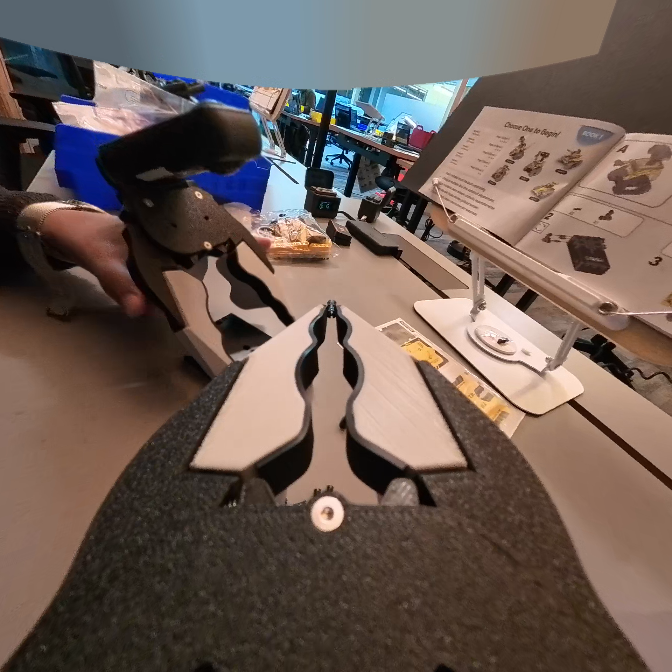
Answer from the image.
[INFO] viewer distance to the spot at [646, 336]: 9 inches.
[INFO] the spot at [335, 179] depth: 173 inches.
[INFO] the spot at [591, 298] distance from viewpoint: 9 inches.
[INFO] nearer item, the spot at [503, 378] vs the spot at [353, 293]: The spot at [503, 378].
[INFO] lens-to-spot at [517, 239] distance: 12 inches.
